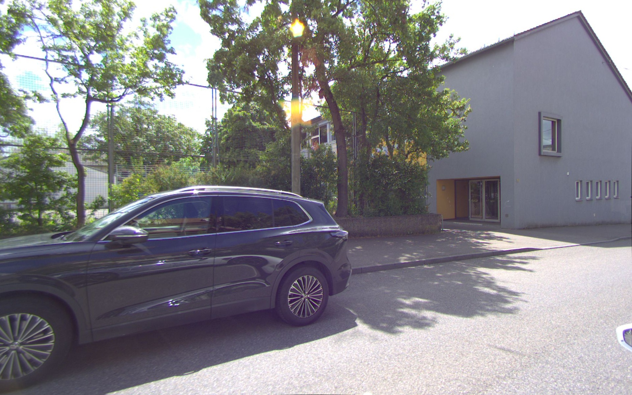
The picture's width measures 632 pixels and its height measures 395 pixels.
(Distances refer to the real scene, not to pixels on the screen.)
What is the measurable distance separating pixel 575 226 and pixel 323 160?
16.1 m

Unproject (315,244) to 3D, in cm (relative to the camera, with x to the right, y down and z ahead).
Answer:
(-4, 55, 411)

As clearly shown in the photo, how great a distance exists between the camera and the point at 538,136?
18.6m

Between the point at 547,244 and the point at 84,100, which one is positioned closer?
the point at 84,100

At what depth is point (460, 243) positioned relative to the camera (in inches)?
426

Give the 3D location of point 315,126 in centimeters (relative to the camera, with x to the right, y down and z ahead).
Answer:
(-8, -228, 1044)

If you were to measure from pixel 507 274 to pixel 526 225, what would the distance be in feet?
44.2

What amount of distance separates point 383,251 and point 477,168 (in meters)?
13.0

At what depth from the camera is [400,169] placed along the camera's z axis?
1370 centimetres

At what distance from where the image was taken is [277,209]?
16.2 feet

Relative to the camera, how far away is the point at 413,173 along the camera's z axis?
13645 mm

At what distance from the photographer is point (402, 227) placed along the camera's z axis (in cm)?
1335

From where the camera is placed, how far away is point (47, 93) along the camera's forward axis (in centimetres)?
747

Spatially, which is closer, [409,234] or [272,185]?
[272,185]

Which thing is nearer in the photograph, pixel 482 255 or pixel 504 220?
pixel 482 255

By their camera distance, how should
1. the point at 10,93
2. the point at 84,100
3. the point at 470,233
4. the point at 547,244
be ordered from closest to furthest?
the point at 10,93 → the point at 84,100 → the point at 547,244 → the point at 470,233

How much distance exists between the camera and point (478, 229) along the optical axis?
51.5ft

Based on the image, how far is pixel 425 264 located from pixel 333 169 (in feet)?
17.0

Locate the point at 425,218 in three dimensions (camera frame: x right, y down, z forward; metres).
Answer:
(4.65, 0.78, 14.02)

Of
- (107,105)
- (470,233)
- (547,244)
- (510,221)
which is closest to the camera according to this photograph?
(107,105)

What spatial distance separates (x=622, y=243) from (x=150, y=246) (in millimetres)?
16243

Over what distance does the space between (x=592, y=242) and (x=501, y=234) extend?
3216 mm

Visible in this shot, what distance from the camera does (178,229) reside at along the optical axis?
15.0 ft
